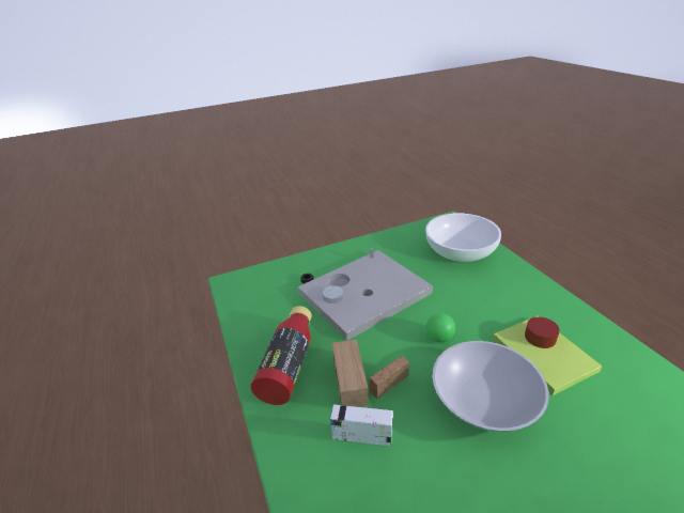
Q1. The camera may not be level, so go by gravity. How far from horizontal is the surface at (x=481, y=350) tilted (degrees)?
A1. 59

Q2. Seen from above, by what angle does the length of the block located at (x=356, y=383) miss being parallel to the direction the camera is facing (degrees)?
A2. 6

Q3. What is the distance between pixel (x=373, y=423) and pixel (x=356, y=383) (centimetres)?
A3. 6.1

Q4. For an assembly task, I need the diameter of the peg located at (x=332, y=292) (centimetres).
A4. 3.2

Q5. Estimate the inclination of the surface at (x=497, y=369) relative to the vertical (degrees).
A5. 51

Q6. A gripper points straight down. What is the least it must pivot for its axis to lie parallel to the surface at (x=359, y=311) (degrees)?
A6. 90

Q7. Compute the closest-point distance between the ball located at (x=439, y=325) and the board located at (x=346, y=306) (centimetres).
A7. 5.7

